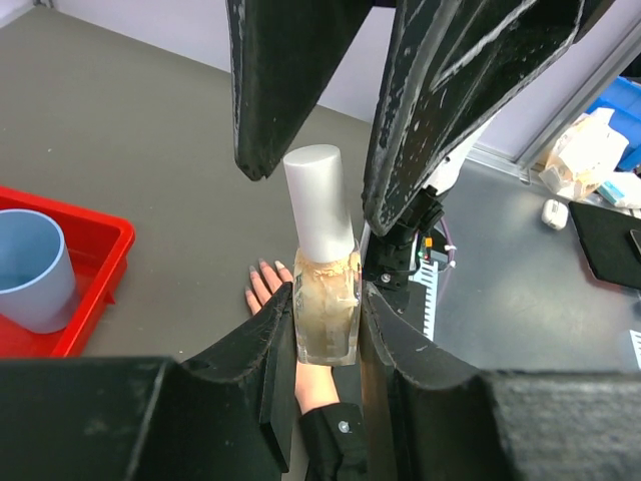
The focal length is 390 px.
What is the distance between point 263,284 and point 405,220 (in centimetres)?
20.5

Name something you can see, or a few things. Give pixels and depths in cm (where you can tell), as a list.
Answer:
- clear nail polish bottle (326, 316)
- blue cup (35, 265): 41.7 cm
- white cap (318, 205): 10.3 cm

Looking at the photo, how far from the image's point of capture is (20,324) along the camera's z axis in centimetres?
39.7

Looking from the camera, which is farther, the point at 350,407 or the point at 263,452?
the point at 350,407

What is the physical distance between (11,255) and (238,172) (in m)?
0.319

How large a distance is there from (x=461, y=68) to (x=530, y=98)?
744 millimetres

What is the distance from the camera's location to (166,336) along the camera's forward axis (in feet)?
1.511

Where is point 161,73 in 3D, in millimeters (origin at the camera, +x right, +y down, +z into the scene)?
(-301, -308, 713)

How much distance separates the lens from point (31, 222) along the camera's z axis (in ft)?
1.215

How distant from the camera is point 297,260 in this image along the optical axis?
120 millimetres

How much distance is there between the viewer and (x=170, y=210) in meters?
0.555

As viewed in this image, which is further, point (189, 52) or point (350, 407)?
point (189, 52)

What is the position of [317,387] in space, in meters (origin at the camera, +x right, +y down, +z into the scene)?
(-0.008, 0.160, 0.429)

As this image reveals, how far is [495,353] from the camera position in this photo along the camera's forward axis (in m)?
0.551

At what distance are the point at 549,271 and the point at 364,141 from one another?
1.311 ft

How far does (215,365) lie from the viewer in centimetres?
7.4

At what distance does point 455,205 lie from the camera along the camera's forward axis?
0.701 metres

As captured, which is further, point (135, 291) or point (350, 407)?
point (135, 291)
